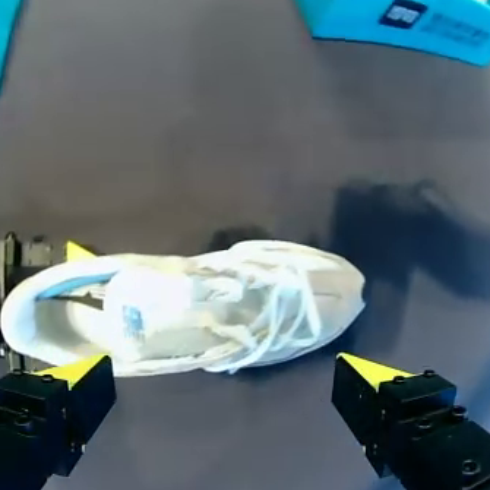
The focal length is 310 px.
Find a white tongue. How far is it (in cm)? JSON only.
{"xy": [161, 310], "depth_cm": 18.9}
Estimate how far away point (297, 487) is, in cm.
27.9
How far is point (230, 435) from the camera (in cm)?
27.9
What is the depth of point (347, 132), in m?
0.303
